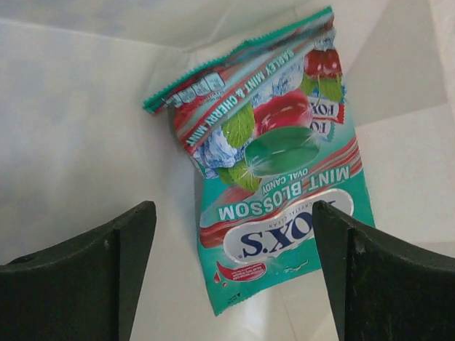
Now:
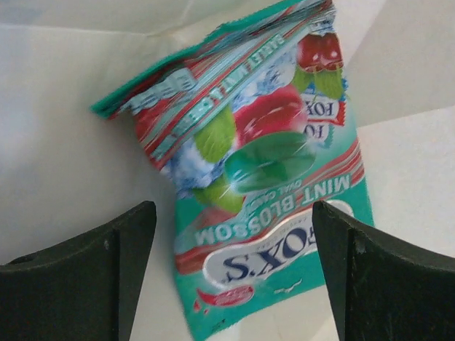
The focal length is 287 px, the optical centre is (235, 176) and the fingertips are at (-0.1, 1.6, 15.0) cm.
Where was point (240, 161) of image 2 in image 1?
[258, 148]
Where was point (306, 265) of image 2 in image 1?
[311, 248]
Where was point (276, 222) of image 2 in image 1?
[286, 204]
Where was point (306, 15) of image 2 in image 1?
[311, 35]
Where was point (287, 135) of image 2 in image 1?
[296, 129]
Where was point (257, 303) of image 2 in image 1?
[268, 280]
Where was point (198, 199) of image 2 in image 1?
[222, 179]
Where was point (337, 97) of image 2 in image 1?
[337, 100]
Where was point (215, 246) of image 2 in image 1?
[235, 222]
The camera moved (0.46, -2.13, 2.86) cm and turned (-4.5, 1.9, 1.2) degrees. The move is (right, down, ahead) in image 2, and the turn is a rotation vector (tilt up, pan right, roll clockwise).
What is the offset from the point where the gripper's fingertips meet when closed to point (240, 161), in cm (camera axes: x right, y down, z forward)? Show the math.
Same point in image 1: (258, 148)
Lens distortion: small
Without the rotation = (258, 148) rotated by (4.5, -1.9, -1.2) degrees = (248, 125)
Shift in y = 125 − 161 = -36 px
Pixels from centre = 125 − 176 = -51 px
Depth = (focal length × move down − pixels from centre × move ahead) / shift = (287 × (-2.13) − (-51) × 2.86) / (-36) = (-611.31 − (-145.86)) / (-36) = -465.45 / (-36) = 12.9 cm
Right of the camera = (x − centre x) × depth / focal length = (240 − 235) × 12.9 / 287 = 0.2 cm
Down from the camera = (y − centre y) × depth / focal length = (161 − 176) × 12.9 / 287 = -0.7 cm
Offset = (right, down, depth) − fingertips = (0.2, -0.7, 12.9) − (-0.1, 1.6, 15.0) = (0.3, -2.3, -2.1) cm
Between the fingers? no
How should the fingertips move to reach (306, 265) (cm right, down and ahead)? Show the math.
Same point in image 1: (311, 248)
Lens distortion: small
Without the rotation = (311, 248) rotated by (4.5, -1.9, -1.2) degrees = (301, 223)
Shift in y = 223 − 265 = -42 px
Pixels from centre = 223 − 176 = 47 px
Depth = (focal length × move down − pixels from centre × move ahead) / shift = (287 × (-2.13) − 47 × 2.86) / (-42) = (-611.31 − 134.42) / (-42) = -745.73 / (-42) = 17.8 cm
Right of the camera = (x − centre x) × depth / focal length = (306 − 235) × 17.8 / 287 = 4.4 cm
Down from the camera = (y − centre y) × depth / focal length = (265 − 176) × 17.8 / 287 = 5.5 cm
Offset = (right, down, depth) − fingertips = (4.4, 5.5, 17.8) − (-0.1, 1.6, 15.0) = (4.5, 3.9, 2.8) cm
Between the fingers? no
